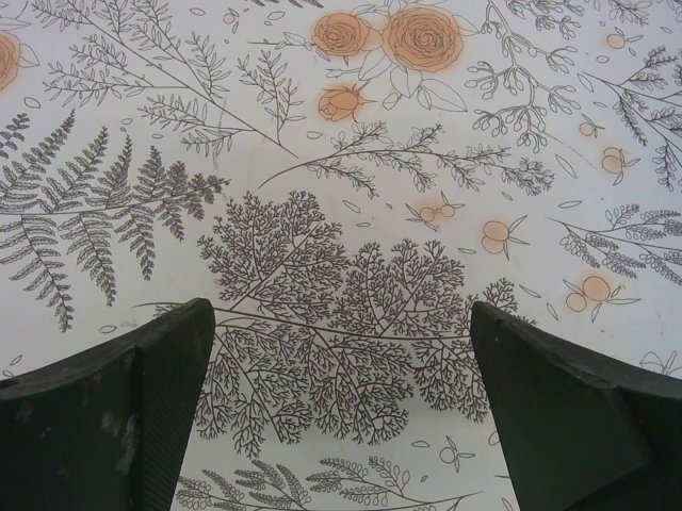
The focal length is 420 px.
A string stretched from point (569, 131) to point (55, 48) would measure 0.251m.
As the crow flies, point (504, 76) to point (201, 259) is 0.167m.
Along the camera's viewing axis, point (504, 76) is 0.202m out.
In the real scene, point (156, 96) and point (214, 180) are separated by 0.053m, point to point.
